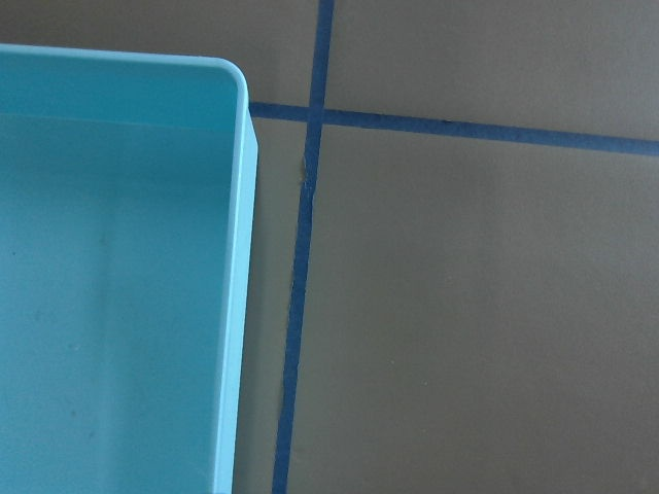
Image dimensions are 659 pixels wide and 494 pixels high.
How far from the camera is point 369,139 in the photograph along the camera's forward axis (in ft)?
1.059

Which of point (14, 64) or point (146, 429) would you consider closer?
point (14, 64)

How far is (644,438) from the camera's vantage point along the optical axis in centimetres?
32.5

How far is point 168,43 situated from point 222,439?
0.254 meters

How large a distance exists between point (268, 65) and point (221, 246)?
126 millimetres

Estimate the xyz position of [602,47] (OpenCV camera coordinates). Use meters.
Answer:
(0.186, -0.135, 0.324)

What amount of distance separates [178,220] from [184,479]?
17.4 centimetres

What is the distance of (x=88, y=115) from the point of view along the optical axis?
31.2 centimetres

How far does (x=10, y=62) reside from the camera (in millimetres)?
231

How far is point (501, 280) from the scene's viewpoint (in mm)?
324

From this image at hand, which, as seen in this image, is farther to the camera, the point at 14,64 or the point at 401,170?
the point at 401,170

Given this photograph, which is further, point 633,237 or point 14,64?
point 633,237

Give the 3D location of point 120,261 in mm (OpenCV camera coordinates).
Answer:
(-140, 11, 319)

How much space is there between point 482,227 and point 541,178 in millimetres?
52

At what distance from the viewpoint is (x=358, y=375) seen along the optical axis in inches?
12.73

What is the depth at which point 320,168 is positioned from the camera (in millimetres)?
323

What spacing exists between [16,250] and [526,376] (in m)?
0.354

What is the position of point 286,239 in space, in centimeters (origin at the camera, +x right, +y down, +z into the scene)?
(-3.0, -0.4, 32.2)

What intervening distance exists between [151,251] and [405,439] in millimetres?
213

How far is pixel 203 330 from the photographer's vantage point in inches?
12.58

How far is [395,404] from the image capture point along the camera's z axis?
0.323 metres
